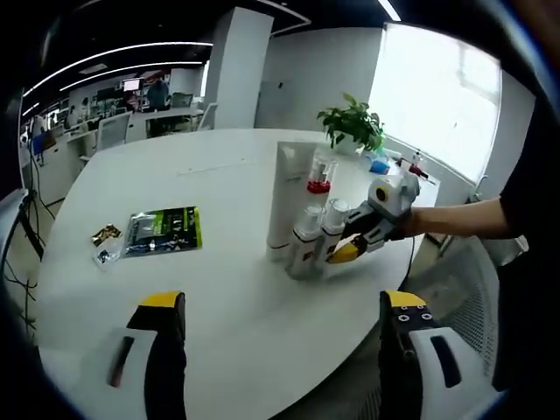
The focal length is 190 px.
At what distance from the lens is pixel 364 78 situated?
6.490ft

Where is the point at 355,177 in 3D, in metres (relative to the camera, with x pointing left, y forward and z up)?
(-0.295, 0.712, 0.135)

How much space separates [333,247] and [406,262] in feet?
0.715

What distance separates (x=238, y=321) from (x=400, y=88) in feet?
9.175

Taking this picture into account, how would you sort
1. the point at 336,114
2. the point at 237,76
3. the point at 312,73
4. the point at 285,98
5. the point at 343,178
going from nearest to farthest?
the point at 343,178 → the point at 336,114 → the point at 237,76 → the point at 312,73 → the point at 285,98

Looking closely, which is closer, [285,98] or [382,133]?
[382,133]

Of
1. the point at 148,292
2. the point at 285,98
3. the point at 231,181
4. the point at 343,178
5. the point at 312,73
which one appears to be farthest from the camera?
the point at 285,98

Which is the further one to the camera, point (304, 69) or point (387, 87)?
point (304, 69)

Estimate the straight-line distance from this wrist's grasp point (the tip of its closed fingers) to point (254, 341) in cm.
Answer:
12.5

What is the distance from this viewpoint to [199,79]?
14.189ft

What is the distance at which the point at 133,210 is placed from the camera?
12.52 inches

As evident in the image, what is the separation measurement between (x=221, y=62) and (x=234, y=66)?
228 millimetres

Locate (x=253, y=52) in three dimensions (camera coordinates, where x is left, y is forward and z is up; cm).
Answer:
(49.3, 217.8, 257.6)

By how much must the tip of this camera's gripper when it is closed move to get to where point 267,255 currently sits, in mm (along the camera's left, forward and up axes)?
(24, 170, -23)

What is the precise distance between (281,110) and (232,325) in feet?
12.251

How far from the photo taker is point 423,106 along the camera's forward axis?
1.560m

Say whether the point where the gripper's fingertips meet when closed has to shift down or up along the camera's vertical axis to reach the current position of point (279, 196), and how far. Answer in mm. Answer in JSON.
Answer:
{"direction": "up", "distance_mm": 67}

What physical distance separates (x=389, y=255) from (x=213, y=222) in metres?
0.375

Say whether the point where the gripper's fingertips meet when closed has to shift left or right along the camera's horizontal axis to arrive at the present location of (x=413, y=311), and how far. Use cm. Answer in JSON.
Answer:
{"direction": "right", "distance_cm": 7.2}

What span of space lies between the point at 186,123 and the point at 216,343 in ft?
12.184

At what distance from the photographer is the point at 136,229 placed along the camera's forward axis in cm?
27.5

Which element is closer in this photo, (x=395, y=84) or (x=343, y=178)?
(x=343, y=178)

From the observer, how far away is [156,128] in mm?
2655

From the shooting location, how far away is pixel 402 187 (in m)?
0.245

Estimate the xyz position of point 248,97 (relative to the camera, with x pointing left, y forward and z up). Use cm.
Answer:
(58.4, 268.4, 189.9)

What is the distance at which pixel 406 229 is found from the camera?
28.5cm

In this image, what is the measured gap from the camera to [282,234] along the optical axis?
264mm
